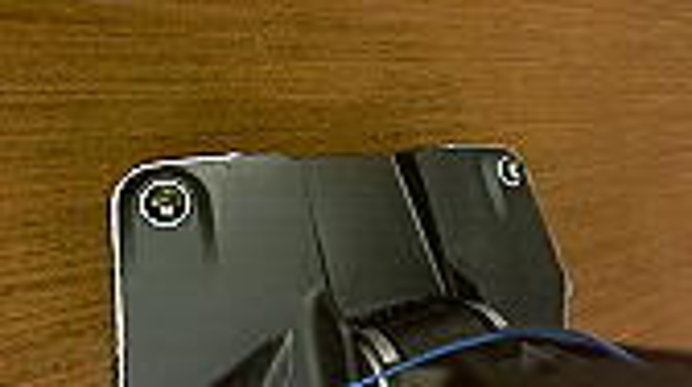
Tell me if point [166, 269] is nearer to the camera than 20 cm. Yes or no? No
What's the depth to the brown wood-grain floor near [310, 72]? Maybe 86.1 cm.
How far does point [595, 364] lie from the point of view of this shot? 17.0 cm.
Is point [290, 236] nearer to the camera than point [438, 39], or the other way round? I'd say point [290, 236].
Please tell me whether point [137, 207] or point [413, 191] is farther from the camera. It's point [413, 191].
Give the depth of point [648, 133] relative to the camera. Maybe 119.5 cm.
